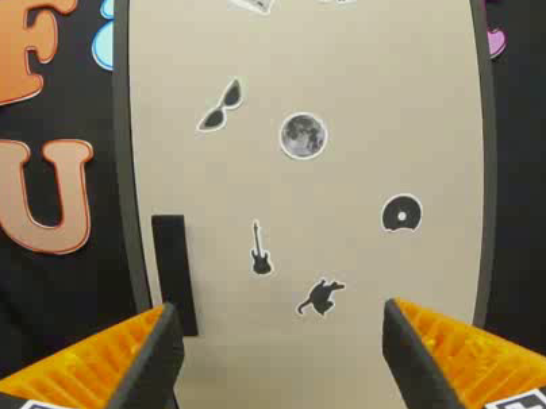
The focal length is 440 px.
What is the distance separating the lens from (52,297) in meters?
0.932

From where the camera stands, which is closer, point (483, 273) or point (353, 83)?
point (353, 83)

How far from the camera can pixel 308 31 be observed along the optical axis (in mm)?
373

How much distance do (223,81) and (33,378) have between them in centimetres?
33.2

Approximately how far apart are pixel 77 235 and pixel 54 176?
0.503ft

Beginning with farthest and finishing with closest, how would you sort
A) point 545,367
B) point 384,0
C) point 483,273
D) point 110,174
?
point 110,174
point 483,273
point 384,0
point 545,367

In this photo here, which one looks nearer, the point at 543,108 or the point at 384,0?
the point at 384,0

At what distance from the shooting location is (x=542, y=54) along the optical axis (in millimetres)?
927

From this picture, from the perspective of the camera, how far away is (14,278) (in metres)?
0.918

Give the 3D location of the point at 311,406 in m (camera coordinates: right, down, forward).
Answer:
(0.042, 0.274, 0.464)

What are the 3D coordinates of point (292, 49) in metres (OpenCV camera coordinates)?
(0.018, -0.160, 0.375)

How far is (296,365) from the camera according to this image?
0.446m

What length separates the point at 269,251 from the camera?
413 millimetres

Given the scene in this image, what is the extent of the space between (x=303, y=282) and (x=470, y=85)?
277mm

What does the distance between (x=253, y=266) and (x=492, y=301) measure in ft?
2.951

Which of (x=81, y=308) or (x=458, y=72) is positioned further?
(x=81, y=308)

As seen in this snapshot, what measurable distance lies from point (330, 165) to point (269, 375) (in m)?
0.266

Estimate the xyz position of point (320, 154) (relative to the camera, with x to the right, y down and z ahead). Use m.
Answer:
(0.043, -0.051, 0.397)

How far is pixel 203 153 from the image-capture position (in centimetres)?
38.8

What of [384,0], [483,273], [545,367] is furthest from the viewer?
[483,273]

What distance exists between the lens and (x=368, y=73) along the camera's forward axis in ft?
1.263

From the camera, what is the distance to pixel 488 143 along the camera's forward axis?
407 mm

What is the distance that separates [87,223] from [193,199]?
1.938ft
